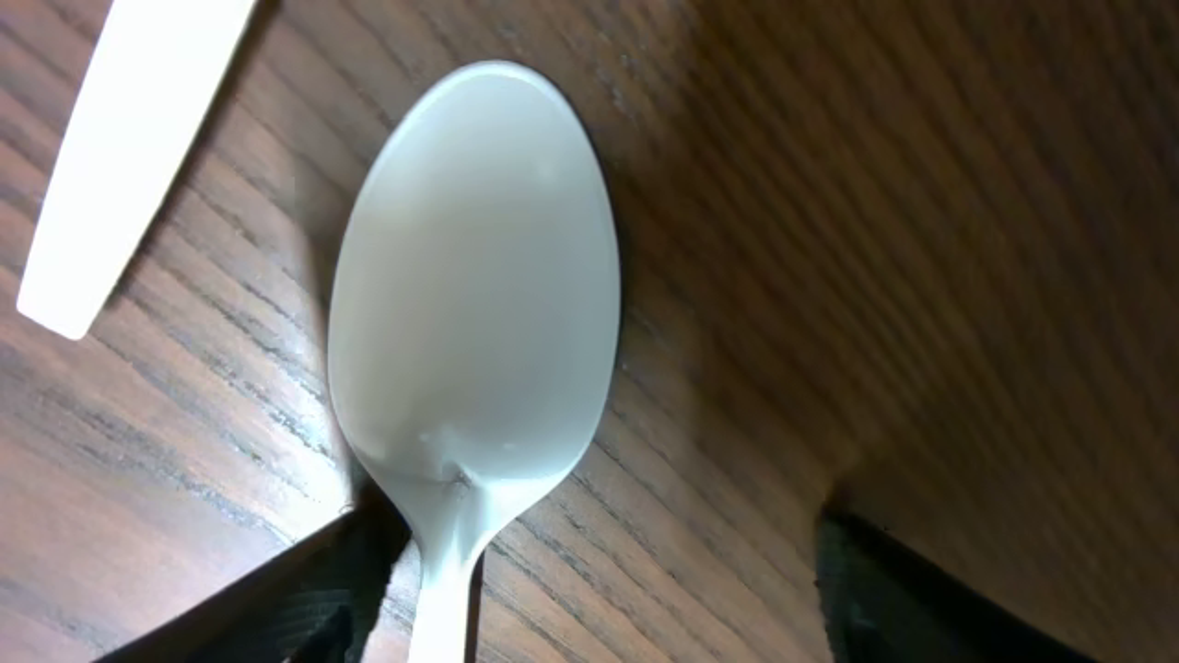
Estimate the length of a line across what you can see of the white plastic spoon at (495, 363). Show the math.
Actual span ≈ 4.0 cm
Endpoints: (329, 355), (614, 370)
Span in the image = sqrt((614 - 329)^2 + (370 - 355)^2) = 285 px
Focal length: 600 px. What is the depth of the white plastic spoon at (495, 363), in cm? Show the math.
Distance = focal length * actual span / span in the image = 600 * 4.0 / 285 = 8.4 cm
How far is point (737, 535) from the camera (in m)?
0.097
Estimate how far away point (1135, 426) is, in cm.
8.9
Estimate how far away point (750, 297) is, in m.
0.081
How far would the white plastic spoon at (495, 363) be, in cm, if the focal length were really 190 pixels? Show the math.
Distance = focal length * actual span / span in the image = 190 * 4.0 / 285 = 2.7 cm
